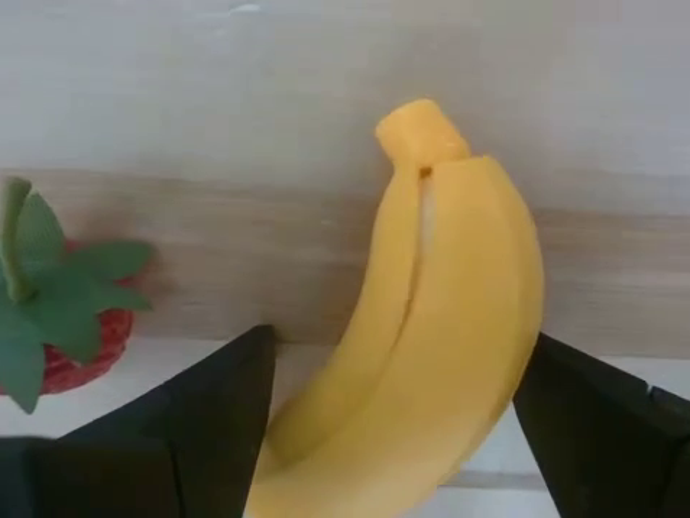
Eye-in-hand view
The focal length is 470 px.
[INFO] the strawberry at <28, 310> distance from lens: 78 mm
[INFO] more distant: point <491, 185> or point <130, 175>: point <130, 175>
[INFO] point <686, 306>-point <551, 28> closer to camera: point <551, 28>
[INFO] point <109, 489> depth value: 45 mm
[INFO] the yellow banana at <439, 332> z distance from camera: 76 mm
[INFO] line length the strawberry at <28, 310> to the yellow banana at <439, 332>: 68 mm
